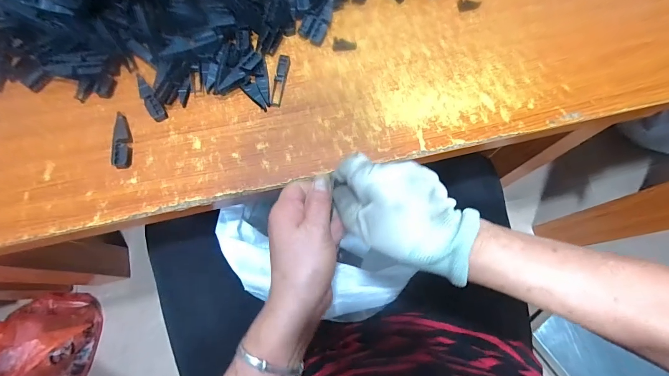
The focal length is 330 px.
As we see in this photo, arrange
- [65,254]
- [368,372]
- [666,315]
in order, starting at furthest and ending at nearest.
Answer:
1. [65,254]
2. [368,372]
3. [666,315]

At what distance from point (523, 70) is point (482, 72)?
0.054 meters

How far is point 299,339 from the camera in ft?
0.860

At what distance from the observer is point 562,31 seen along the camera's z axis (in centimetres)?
45.2

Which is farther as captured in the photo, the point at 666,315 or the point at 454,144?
the point at 454,144

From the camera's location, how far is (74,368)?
78.2cm

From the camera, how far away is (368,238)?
27.5 cm

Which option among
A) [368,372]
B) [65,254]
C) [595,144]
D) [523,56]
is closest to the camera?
[368,372]

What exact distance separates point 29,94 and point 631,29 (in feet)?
2.548

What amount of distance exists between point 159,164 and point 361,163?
239 millimetres

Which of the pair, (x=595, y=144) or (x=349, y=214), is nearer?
(x=349, y=214)

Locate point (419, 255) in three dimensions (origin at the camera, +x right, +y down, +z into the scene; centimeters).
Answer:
(6.5, 5.2, 25.8)

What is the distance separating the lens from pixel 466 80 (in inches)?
16.71

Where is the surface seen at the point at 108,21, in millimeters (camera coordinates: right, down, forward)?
(-270, -199, 400)

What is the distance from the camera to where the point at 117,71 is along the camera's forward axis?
1.338ft

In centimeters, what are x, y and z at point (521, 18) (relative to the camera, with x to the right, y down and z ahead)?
(25.8, -23.5, 46.2)

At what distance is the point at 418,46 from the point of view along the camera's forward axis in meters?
0.437

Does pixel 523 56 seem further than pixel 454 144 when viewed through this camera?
Yes

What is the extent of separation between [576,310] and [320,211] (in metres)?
0.196

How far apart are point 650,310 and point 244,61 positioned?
16.74 inches

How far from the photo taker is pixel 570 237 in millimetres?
742

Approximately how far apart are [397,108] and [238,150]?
0.196m

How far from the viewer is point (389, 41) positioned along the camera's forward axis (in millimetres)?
439
